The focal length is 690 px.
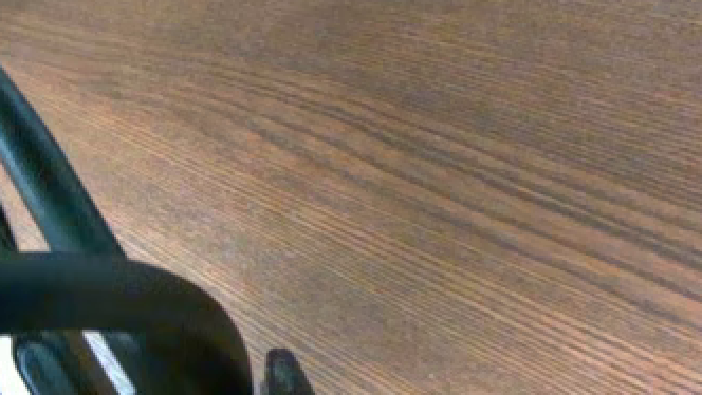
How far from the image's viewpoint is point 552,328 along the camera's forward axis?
9.84 inches

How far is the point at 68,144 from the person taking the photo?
0.367 m

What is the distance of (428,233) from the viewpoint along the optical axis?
10.89 inches

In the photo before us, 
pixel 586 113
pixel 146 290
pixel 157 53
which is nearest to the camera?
pixel 146 290

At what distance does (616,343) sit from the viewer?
0.242 meters

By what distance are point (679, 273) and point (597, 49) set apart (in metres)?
0.089

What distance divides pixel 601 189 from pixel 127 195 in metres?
0.215

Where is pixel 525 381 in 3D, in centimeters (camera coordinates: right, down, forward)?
(5.6, 6.0, 24.7)

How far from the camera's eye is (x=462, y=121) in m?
0.287

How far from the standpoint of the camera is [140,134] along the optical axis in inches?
13.73

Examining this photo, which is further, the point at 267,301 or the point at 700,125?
the point at 267,301

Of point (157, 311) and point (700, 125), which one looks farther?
point (700, 125)

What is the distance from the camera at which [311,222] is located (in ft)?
0.971

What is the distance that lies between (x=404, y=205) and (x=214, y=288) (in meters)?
0.091

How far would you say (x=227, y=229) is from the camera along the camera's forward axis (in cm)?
31.0

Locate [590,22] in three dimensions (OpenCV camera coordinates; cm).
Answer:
(9.3, -7.0, 28.1)

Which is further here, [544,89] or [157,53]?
[157,53]

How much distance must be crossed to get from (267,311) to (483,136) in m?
0.113

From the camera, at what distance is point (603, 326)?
24.5cm

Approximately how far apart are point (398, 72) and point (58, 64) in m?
0.220

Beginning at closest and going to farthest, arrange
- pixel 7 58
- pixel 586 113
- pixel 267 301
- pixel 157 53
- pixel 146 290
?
pixel 146 290, pixel 586 113, pixel 267 301, pixel 157 53, pixel 7 58

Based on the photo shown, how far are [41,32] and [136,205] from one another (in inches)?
6.44

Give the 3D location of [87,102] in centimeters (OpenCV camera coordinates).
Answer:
(-15.0, -5.4, 37.3)
